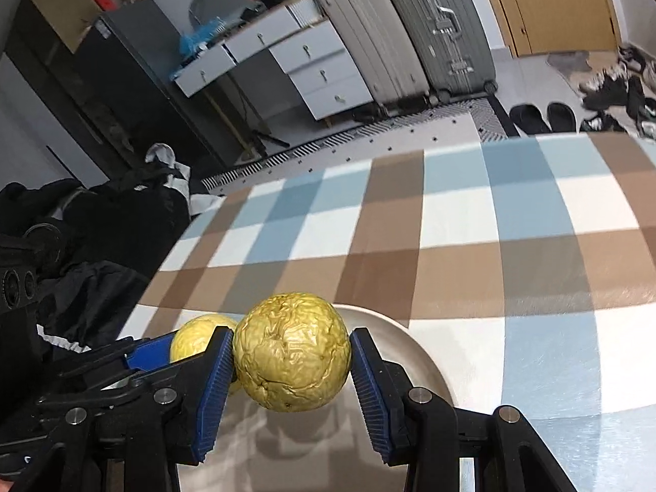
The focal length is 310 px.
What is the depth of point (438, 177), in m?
0.27
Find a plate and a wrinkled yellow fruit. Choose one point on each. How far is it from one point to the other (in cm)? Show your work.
Plate: at (289, 490), depth ~ 15.5 cm
Wrinkled yellow fruit: at (292, 343), depth ~ 10.2 cm
Gap across the image ~ 11.5 cm
Depth gap = 15.5 - 10.2 = 5.3 cm
Distance = sqrt(gap across the image**2 + depth gap**2) = sqrt(11.5**2 + 5.3**2) = 12.7 cm
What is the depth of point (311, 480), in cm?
15.4
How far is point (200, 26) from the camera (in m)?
1.58
